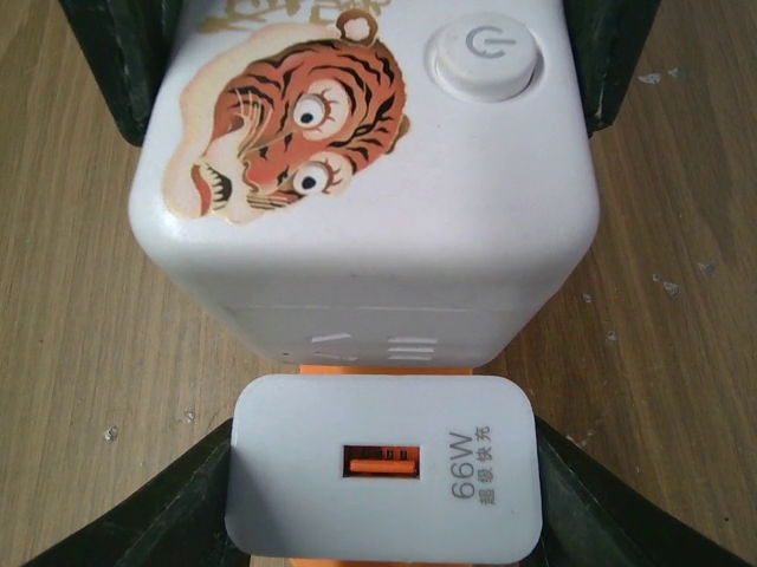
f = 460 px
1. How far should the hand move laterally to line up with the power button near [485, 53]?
Right by 1.3 cm
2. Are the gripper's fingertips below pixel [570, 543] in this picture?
No
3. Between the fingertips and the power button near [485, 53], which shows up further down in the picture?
The fingertips
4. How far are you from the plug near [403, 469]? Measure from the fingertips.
2.2 cm
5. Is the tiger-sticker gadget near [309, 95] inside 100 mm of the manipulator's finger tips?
Yes
